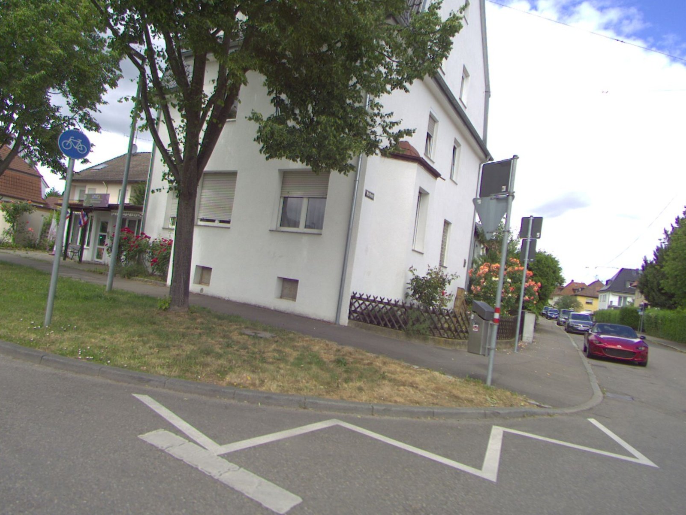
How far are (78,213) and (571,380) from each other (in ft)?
73.4

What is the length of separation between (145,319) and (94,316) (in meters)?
0.85

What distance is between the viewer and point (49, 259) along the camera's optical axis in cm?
1926

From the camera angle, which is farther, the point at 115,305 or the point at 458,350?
the point at 458,350

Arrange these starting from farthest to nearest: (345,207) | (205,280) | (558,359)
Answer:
1. (205,280)
2. (558,359)
3. (345,207)

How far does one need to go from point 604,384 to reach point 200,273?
37.6ft

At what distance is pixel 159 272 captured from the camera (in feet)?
47.6

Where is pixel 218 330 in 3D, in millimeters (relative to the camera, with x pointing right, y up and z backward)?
(-2309, -1295, -7720)

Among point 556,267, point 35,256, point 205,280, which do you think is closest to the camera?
point 205,280

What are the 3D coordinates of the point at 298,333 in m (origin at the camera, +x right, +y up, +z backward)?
(-0.93, -1.52, -8.76)

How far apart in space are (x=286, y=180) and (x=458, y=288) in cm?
993

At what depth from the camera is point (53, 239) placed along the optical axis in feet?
73.3

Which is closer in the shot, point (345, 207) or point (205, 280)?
point (345, 207)

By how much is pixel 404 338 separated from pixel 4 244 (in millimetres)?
22179

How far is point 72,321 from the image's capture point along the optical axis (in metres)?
6.87

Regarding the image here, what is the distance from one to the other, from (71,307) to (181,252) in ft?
7.67

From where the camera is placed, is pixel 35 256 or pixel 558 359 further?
pixel 35 256

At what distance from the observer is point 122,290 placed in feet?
38.0

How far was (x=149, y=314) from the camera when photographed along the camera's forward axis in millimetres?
8215

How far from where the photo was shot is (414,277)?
11992 millimetres

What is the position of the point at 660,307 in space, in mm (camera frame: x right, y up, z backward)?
(31321, -4788, -42656)

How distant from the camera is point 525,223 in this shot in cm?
1232

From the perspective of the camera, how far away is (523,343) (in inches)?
584
